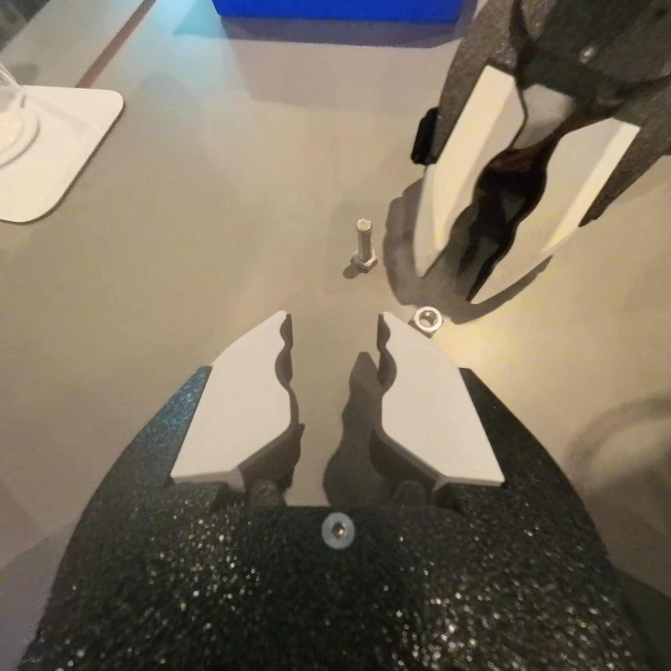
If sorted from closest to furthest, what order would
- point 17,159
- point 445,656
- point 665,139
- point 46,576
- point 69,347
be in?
point 445,656 → point 665,139 → point 46,576 → point 69,347 → point 17,159

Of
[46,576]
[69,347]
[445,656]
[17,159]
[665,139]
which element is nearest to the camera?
[445,656]

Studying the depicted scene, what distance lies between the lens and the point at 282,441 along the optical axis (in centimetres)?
7.0

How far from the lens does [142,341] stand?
0.197 m

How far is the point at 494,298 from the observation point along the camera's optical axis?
17.8 centimetres

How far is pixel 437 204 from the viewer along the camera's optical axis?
14.1 cm

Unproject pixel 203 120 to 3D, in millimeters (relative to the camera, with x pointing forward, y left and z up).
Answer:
(267, 125, 204)

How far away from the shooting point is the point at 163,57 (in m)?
0.309

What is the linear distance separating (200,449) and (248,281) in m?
0.155

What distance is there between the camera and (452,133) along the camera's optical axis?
131 millimetres

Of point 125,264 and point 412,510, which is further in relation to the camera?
point 125,264

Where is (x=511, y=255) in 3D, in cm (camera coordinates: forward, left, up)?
(14.1, -8.8, 4.0)

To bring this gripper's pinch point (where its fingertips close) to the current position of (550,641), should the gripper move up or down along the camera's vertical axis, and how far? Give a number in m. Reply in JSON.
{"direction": "down", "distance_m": 0.051}

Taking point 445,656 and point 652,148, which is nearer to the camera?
point 445,656

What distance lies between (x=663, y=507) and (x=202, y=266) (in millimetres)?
300

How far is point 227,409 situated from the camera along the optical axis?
7.8 cm

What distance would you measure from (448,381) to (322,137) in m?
0.245

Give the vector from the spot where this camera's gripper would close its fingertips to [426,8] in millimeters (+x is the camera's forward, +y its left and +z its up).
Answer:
(120, -85, 298)

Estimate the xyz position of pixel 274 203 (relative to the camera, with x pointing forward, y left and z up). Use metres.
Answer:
(0.224, 0.049, 0.105)

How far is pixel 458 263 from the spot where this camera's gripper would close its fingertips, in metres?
0.101

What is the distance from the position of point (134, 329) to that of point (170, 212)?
103 millimetres

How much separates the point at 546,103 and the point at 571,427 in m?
0.163

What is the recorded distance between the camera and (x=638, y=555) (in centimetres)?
13.0

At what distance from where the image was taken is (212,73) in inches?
11.38

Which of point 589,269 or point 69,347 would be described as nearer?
point 589,269

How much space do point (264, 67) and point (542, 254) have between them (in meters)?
0.320

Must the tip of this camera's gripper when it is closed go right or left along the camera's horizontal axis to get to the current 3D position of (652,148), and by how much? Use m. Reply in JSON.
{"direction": "right", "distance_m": 0.133}
